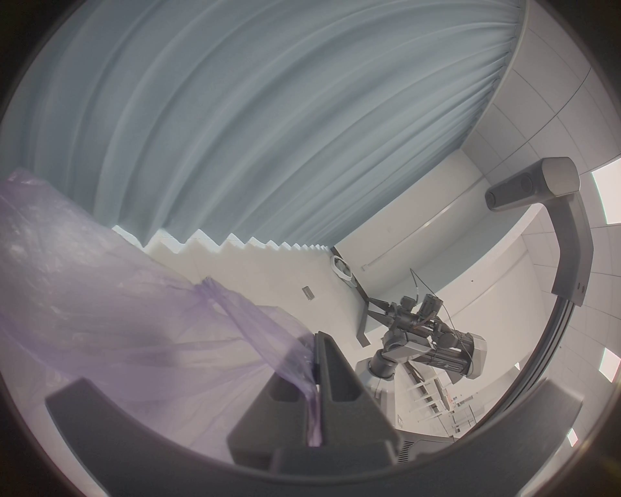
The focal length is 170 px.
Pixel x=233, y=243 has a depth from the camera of 94.8 cm.
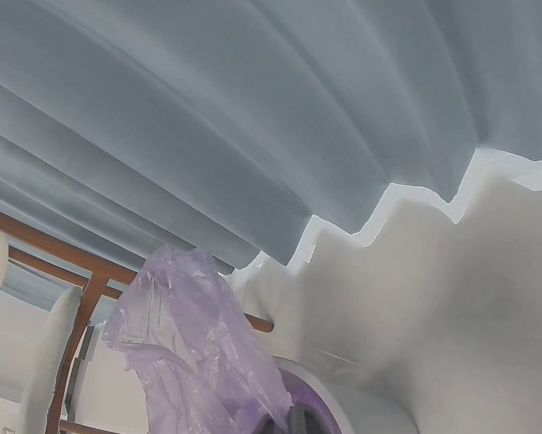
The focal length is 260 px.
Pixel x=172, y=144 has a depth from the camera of 45.6 cm.
